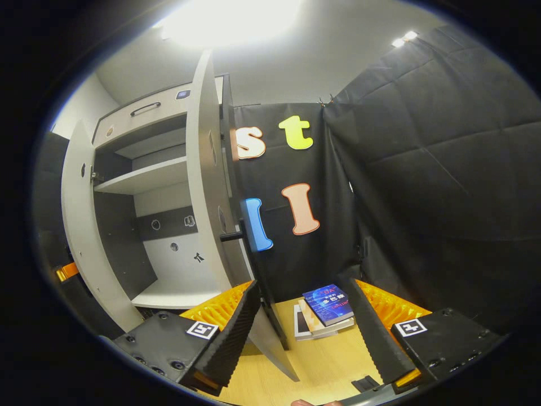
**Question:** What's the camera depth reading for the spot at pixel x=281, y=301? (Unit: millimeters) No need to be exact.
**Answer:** 915 mm.

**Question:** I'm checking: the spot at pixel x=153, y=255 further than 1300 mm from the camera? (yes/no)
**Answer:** No.

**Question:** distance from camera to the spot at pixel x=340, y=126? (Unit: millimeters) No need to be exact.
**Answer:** 899 mm.

